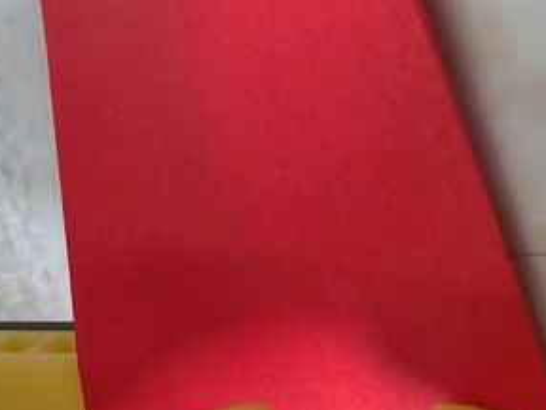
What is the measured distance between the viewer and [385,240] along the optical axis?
9.0cm

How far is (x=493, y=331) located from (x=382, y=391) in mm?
22

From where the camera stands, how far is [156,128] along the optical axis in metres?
0.12

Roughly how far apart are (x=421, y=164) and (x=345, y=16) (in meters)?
0.02

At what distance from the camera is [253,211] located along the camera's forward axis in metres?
0.11

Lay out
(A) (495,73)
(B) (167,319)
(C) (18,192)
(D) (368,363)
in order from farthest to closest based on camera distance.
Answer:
(C) (18,192), (B) (167,319), (D) (368,363), (A) (495,73)

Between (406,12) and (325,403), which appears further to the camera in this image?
(325,403)

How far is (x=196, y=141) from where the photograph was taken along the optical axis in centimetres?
11.6

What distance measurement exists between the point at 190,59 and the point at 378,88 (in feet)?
0.12

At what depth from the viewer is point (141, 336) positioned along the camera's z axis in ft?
0.44

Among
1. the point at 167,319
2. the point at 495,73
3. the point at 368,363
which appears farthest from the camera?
the point at 167,319

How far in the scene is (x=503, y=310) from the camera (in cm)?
8.1

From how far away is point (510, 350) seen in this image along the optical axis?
0.08m

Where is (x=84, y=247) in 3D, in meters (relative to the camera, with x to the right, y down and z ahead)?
(-0.035, 0.008, 0.147)

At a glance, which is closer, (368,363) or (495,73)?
(495,73)

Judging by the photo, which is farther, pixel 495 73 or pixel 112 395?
pixel 112 395

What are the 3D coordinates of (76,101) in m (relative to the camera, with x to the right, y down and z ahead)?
(-0.037, -0.020, 0.144)

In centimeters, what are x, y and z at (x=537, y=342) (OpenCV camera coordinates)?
(2.9, 1.5, 8.0)

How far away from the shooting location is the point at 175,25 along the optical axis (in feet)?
0.37

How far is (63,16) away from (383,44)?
0.08m

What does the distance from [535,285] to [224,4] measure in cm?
5.6

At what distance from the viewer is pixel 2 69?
237 millimetres

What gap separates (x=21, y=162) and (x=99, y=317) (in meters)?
0.12
